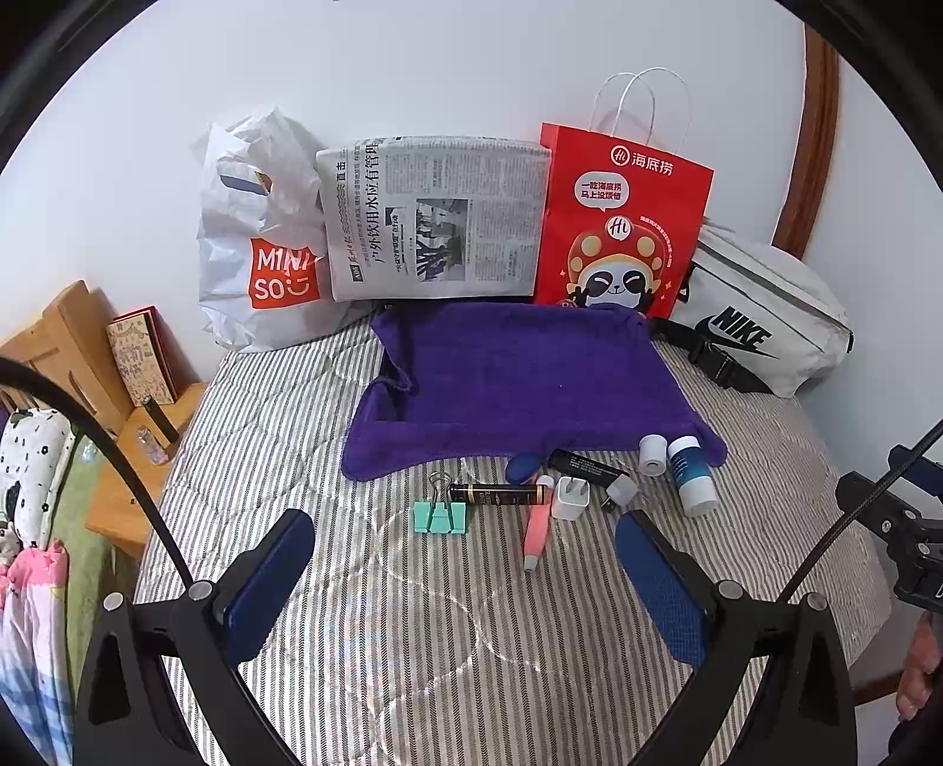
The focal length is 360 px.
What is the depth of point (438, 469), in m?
0.323
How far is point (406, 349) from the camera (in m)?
0.412
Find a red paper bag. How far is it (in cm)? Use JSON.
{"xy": [623, 211], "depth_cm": 37.7}
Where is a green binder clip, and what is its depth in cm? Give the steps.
Location: (434, 517)
Endpoints: (414, 502), (458, 502)
Size in pixels = 458 - 414 = 44 px
Real size ≈ 3.6 cm
Depth = focal length · real size / size in pixels = 360 · 3.6 / 44 = 29.5 cm
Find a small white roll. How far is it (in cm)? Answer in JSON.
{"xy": [653, 448], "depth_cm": 31.2}
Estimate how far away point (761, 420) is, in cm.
38.2
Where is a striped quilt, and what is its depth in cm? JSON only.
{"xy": [407, 647], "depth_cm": 21.4}
